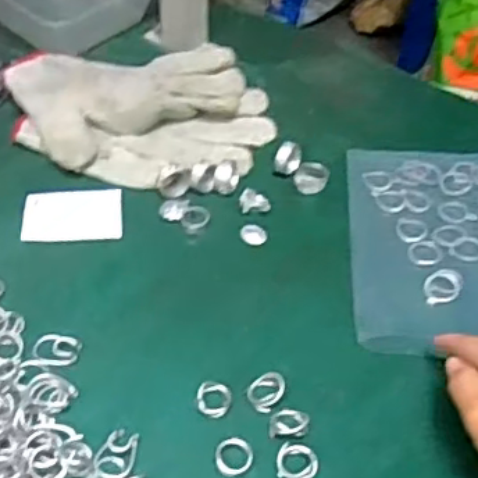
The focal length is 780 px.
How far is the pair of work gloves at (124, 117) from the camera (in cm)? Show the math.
Edge pixels: (13, 138), (274, 122)
Real size ≈ 21.5 cm
Size in the image = √((274 - 13)² + (138 - 122)²) = 261 px
Distance from the camera = focal length × real size / size in the image = 780 × 21.5 / 261 = 64.3 cm
